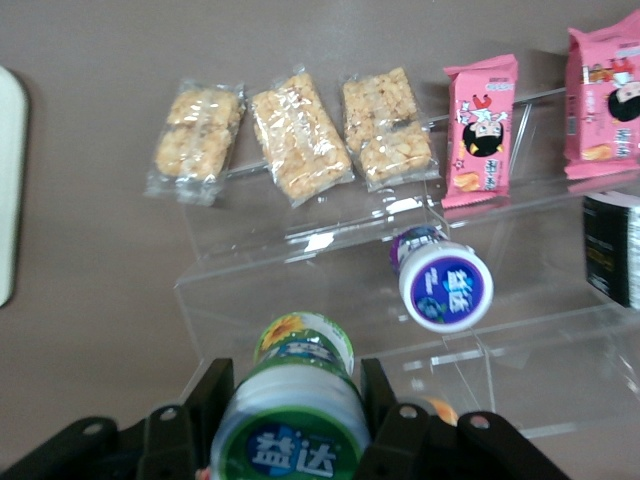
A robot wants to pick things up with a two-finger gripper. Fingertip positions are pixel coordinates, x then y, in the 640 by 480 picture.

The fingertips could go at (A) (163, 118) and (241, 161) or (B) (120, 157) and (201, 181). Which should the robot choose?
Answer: A

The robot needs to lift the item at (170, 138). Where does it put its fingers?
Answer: [[151, 146], [242, 160]]

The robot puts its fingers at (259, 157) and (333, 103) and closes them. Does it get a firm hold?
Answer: Yes

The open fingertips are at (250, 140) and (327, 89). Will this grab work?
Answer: Yes

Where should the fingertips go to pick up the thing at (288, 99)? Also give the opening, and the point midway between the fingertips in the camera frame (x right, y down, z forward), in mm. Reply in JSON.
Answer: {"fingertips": [[256, 157], [340, 114]], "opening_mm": 90, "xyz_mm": [-26, -100, 369]}

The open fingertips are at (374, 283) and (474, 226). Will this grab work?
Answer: Yes

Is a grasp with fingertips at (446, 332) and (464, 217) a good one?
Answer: Yes

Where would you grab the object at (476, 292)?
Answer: [[391, 310], [480, 240]]

